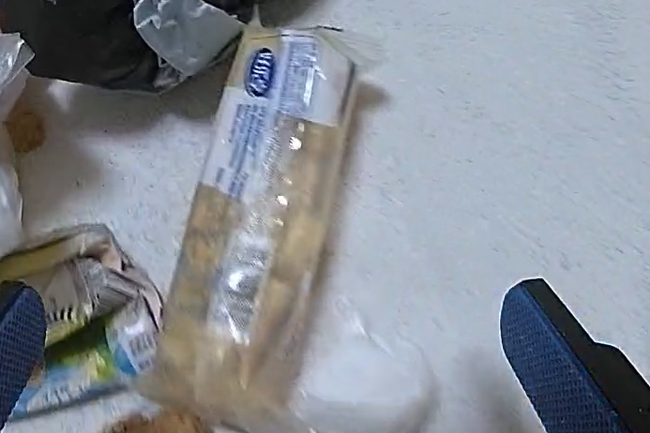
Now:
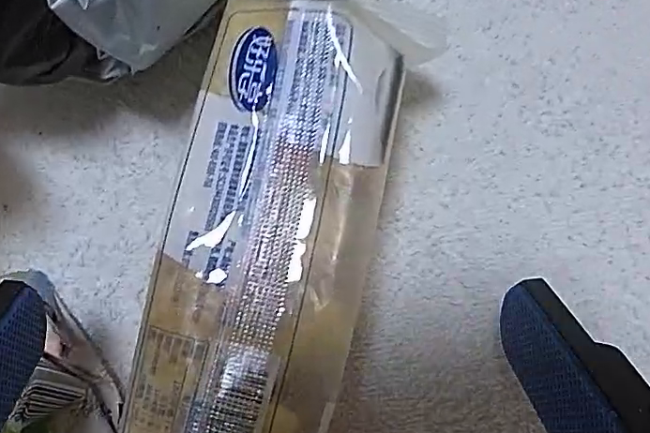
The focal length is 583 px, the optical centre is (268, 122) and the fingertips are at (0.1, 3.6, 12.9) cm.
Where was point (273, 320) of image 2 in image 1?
[270, 226]
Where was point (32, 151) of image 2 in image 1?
[98, 143]
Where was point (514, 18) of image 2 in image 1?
[443, 47]
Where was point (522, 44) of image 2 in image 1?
[449, 65]
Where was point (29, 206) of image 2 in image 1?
[96, 181]
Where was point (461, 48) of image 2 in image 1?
[401, 66]
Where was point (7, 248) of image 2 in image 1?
[77, 210]
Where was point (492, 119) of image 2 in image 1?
[426, 114]
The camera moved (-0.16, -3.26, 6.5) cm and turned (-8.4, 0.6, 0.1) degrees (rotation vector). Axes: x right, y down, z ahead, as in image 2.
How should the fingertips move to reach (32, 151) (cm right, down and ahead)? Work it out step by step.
In image 1: (98, 143)
Lens distortion: large, but it has little effect on this depth
Without the rotation = (98, 143) rotated by (8.4, -0.6, -0.1) degrees = (90, 57)
Shift in y = 57 - 151 = -94 px
Pixels from centre = 57 - 122 = -65 px
Depth = (focal length * move down - pixels from centre * move ahead) / shift = (583 * (-3.26) - (-65) * 6.5) / (-94) = (-1900.58 - (-422.5)) / (-94) = -1478.08 / (-94) = 15.7 cm
Right of the camera: about -6.8 cm
Down from the camera: about 0.8 cm
Offset = (right, down, depth) - fingertips = (-6.8, 0.8, 15.7) - (0.1, 3.6, 12.9) = (-6.9, -2.8, 2.8) cm
Between the fingers? no
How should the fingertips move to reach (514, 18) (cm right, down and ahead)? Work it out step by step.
In image 1: (443, 47)
Lens distortion: too large to triangulate
Estimated depth: about 14.3 cm
Right of the camera: about 6.5 cm
Down from the camera: about -2.8 cm
Offset = (right, down, depth) - fingertips = (6.5, -2.8, 14.3) - (0.1, 3.6, 12.9) = (6.4, -6.4, 1.4) cm
Between the fingers? no
